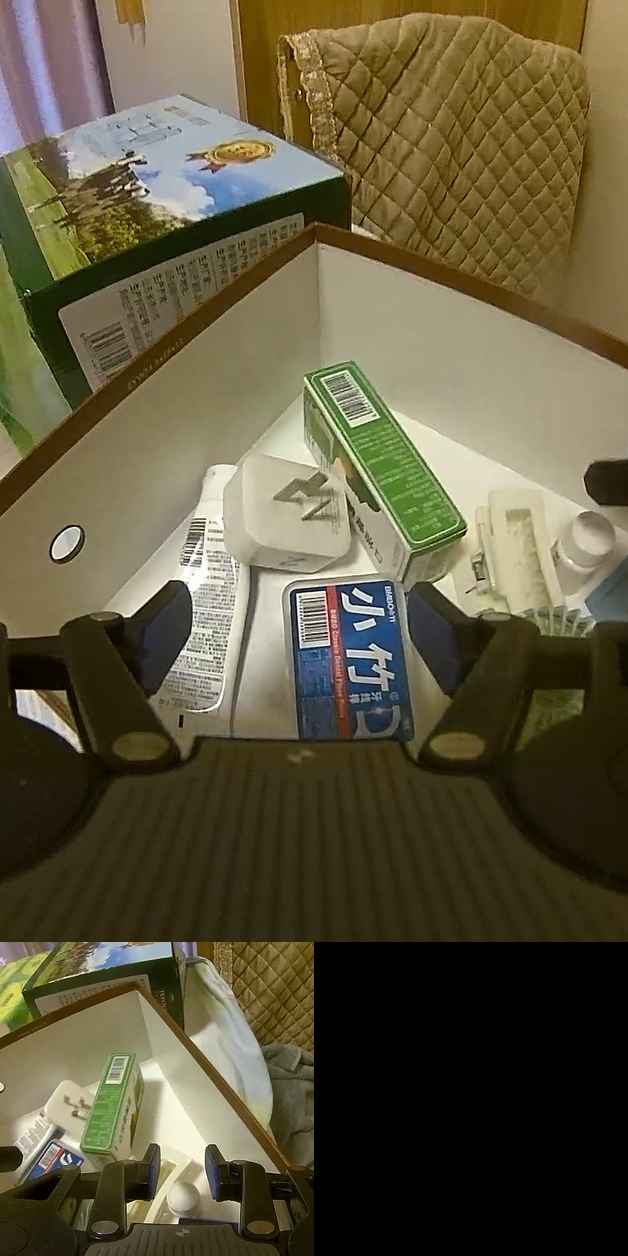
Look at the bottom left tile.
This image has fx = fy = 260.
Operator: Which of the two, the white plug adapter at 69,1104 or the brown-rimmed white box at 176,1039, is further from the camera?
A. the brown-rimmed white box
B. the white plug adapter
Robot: B
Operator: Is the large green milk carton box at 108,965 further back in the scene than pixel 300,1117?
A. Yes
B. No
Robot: B
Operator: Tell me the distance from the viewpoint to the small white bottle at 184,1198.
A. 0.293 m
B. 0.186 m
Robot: B
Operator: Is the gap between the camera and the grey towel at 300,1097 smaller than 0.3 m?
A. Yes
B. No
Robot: B
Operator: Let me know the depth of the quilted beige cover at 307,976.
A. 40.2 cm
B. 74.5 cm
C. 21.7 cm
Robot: A
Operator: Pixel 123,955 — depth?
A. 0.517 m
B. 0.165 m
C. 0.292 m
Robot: C
